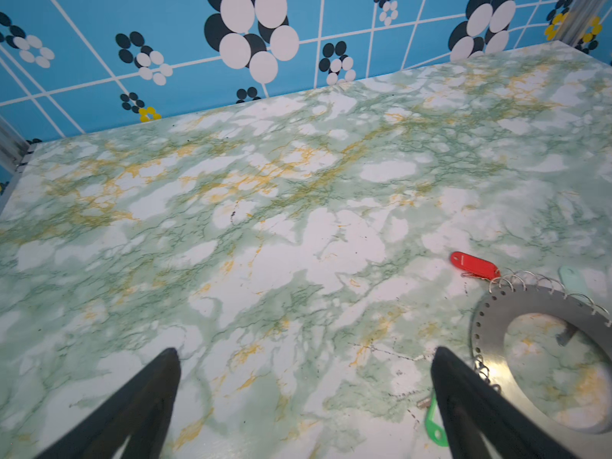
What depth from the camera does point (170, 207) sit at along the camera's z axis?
0.353 metres

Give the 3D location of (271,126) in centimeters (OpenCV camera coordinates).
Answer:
(-5.9, -16.9, 43.9)

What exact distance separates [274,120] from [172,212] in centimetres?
22.7

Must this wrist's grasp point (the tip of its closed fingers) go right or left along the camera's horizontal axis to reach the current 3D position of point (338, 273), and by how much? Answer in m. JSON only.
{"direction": "right", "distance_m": 0.039}

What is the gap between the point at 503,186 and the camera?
35.0 centimetres

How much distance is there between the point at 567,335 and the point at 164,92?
0.651 meters

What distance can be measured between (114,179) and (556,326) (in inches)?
22.68

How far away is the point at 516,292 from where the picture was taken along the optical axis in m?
0.270

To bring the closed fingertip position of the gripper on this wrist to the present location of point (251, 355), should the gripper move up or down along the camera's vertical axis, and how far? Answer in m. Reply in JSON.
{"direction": "down", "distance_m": 0.068}

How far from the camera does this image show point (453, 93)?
1.547 feet

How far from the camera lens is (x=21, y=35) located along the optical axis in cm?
35.8

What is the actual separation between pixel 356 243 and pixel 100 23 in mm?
490

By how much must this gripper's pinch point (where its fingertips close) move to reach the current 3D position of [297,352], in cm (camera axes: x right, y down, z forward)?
(-0.7, 6.5, 15.6)

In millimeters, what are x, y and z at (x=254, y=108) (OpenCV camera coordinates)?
(-96, -216, 470)

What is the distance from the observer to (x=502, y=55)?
0.544 meters

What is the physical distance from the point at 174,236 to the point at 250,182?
0.122 meters

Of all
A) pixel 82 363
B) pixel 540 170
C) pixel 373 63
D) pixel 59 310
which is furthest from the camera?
pixel 373 63

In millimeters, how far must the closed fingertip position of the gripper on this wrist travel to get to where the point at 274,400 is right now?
169

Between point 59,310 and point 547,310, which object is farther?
point 59,310

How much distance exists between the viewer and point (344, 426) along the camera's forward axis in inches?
8.79

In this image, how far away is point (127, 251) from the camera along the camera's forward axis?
0.320 metres

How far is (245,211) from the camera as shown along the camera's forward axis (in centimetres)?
34.5

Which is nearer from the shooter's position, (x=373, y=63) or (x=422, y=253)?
(x=422, y=253)

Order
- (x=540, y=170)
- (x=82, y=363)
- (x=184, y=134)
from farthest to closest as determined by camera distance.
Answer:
(x=184, y=134) > (x=540, y=170) > (x=82, y=363)

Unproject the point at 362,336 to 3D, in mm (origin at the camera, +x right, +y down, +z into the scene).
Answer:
(56, 97, 259)

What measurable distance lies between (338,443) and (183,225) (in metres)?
0.279
